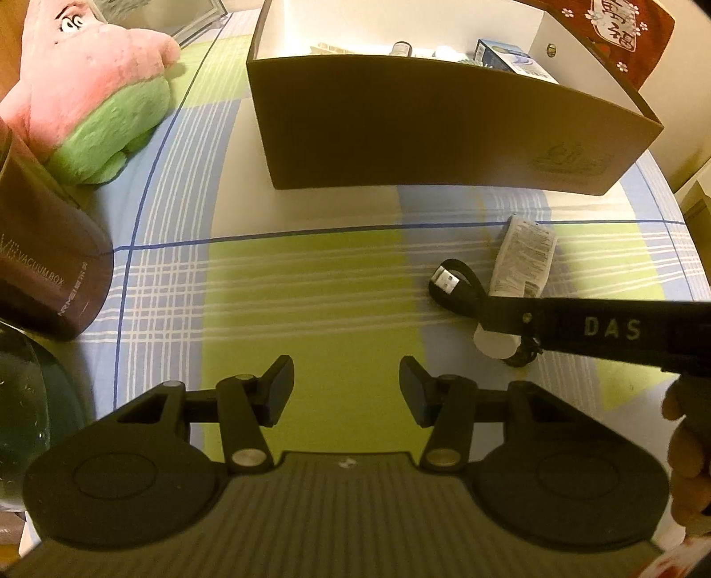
> Say the depth of the surface at (381, 445). (in inches) Digits only.
7.3
> Estimate depth: the surface at (253, 257). (in inches) Digits only.
9.1
> Say whether the surface at (71, 318) is located less than 20 inches from the camera that shot this.
yep
> Can you tell if the surface at (86, 365) is more than 17 inches away from the camera?
nope
> ok so the surface at (100, 106) and the surface at (145, 137), which one is further away from the camera in this shot
surface at (145, 137)
> For this image, determine the depth of the surface at (365, 172). (in inches) Digits only.
9.5
